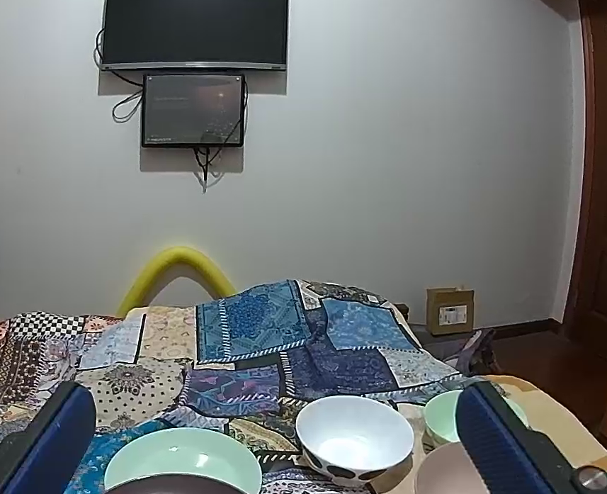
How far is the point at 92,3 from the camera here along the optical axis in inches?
56.91

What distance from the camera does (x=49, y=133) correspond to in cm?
151.0

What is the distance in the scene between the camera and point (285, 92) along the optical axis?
172.1 cm

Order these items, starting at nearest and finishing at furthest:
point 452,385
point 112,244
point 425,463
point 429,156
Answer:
point 425,463, point 452,385, point 112,244, point 429,156

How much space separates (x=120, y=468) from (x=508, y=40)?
7.877 feet

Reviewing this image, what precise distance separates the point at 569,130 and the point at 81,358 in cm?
258.2

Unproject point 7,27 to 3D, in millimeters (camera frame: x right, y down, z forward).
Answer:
(-1237, -953, 1363)

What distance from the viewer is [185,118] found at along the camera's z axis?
5.162ft

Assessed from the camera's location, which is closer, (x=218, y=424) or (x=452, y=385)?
(x=218, y=424)

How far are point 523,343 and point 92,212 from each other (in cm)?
233.2

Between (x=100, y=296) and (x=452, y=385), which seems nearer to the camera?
(x=452, y=385)

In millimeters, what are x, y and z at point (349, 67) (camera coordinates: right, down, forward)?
(205, -773, 1765)

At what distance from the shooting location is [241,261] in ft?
5.967

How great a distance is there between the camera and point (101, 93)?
1.540 metres

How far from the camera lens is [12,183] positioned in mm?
1501

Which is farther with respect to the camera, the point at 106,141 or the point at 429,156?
the point at 429,156

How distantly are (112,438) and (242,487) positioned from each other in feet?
0.603

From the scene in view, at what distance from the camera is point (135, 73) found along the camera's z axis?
155.7 cm

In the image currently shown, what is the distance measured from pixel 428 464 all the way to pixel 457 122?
6.042 feet

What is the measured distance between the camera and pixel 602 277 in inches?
77.01

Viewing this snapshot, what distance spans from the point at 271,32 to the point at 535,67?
146.3 cm

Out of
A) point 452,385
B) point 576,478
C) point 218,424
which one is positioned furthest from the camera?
point 452,385

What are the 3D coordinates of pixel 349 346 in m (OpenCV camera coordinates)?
(0.095, 0.203, 0.873)
